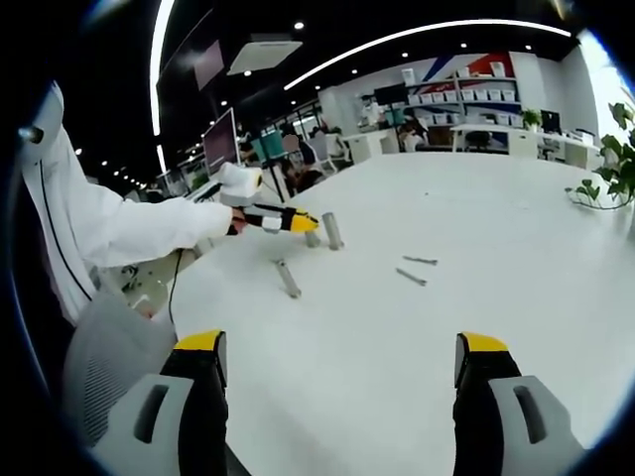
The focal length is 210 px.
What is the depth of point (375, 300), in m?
0.246
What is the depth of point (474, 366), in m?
0.065
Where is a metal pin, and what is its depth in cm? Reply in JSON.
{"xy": [335, 243], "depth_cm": 36.5}
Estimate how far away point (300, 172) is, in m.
2.453
